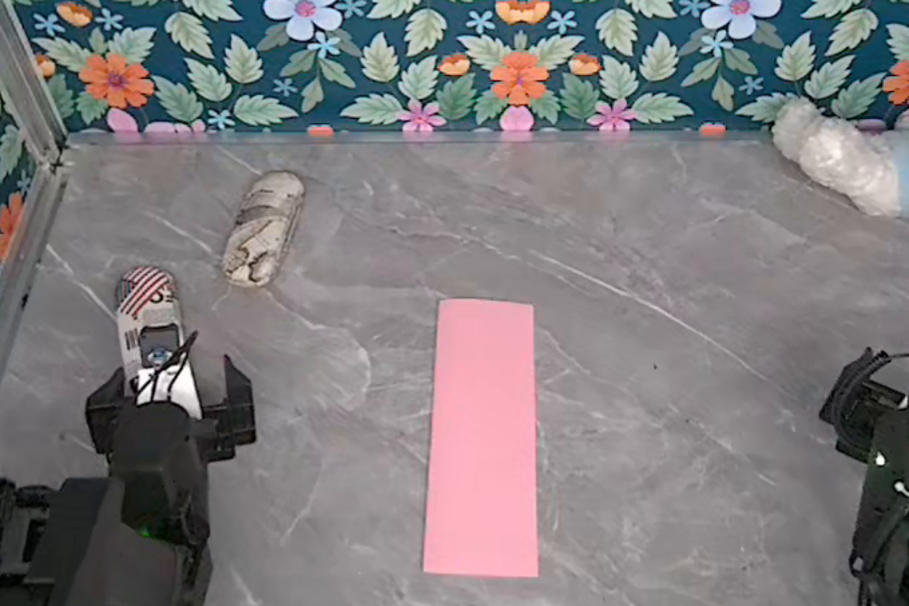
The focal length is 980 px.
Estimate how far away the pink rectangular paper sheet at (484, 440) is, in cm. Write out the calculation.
True size ≈ 10.8 cm
Edge pixels: (429, 440), (538, 440)
Apparent size = 538 - 429 = 109 px
Depth = focal length × true size / apparent size = 980 × 10.8 / 109 = 97.1 cm
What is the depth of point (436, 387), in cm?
100.6
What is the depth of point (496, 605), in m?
0.87
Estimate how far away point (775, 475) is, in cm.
94.3
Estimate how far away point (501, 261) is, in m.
1.11
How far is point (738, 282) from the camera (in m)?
1.09
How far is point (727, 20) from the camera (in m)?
1.14
